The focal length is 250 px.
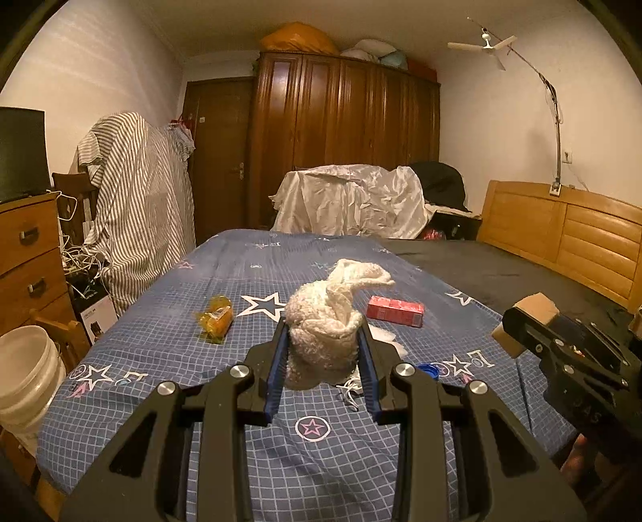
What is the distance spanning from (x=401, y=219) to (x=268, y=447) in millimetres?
1629

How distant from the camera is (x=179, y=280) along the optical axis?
58.2cm

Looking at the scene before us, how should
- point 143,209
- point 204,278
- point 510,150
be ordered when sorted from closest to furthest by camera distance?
point 204,278, point 143,209, point 510,150

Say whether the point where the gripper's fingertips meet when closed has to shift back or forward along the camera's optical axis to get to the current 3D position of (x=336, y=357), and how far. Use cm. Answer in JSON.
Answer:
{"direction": "back", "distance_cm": 3.8}

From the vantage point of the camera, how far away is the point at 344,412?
0.862ft

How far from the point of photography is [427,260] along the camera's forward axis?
3.360 ft

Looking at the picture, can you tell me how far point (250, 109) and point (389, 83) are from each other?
1415mm

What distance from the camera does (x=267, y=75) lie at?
1.645 meters

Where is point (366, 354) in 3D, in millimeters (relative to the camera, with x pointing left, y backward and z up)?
(-15, -82, -31)

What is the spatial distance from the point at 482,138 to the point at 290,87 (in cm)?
168.8

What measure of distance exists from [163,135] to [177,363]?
1891 mm

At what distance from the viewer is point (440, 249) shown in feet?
4.122

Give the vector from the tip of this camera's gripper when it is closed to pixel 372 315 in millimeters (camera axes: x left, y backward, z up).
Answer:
(-108, -396, -70)

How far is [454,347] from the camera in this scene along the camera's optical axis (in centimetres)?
41.2

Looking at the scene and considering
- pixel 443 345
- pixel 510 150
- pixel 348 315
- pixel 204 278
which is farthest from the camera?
pixel 510 150

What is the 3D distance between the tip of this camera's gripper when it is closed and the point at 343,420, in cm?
19.1

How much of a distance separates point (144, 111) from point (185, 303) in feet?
6.593

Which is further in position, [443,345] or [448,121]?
[448,121]

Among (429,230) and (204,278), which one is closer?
(204,278)

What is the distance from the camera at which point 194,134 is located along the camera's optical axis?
205.7cm

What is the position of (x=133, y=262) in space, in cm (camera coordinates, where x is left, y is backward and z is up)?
(92.4, -94.0, 2.3)

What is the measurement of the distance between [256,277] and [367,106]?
2.000 metres

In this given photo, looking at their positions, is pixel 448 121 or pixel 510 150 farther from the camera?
pixel 448 121

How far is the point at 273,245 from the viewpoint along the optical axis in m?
1.045

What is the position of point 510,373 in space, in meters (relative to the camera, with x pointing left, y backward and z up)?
(-0.333, -0.315, -0.190)

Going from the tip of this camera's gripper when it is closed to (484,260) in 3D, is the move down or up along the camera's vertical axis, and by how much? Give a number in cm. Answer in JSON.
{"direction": "up", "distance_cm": 6.9}

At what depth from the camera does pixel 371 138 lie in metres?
1.972
